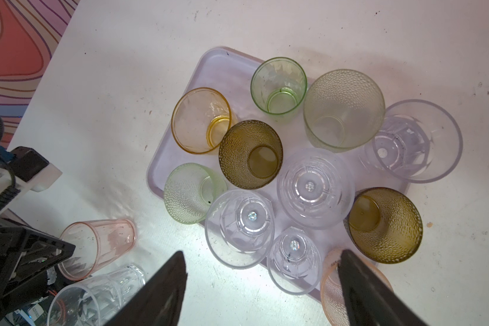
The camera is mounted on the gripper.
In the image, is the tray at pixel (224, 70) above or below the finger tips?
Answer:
above
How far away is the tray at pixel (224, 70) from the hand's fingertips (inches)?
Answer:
13.2 in
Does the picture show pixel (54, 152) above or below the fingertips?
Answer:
above
